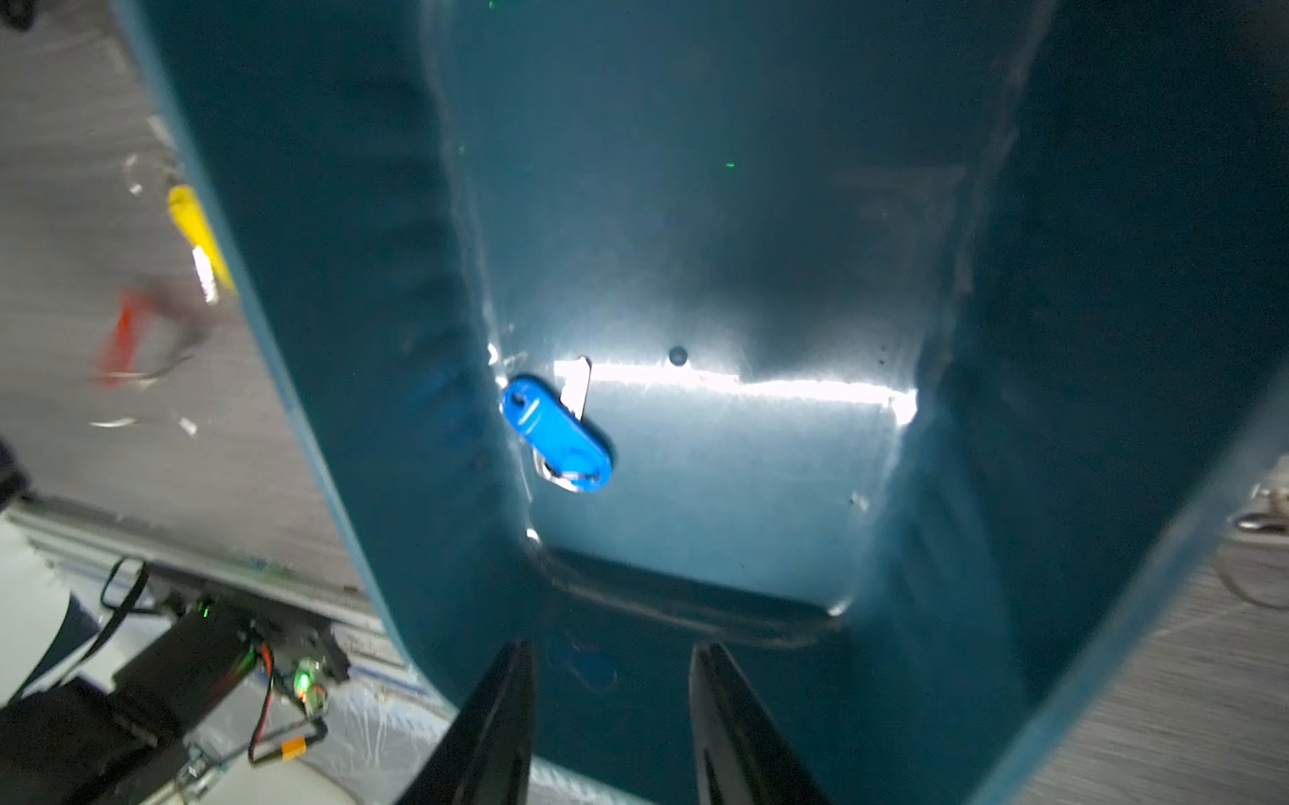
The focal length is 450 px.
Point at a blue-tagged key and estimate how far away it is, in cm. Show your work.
Position in the image: (575, 454)
Endpoints: (506, 387), (604, 484)
Apparent size = √((604 - 506)² + (484 - 387)²) = 138 px
True size ≈ 4.9 cm
Depth = focal length × true size / apparent size = 450 × 4.9 / 138 = 16.0 cm
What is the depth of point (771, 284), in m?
0.12
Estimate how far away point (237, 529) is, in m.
0.31
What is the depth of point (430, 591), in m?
0.15
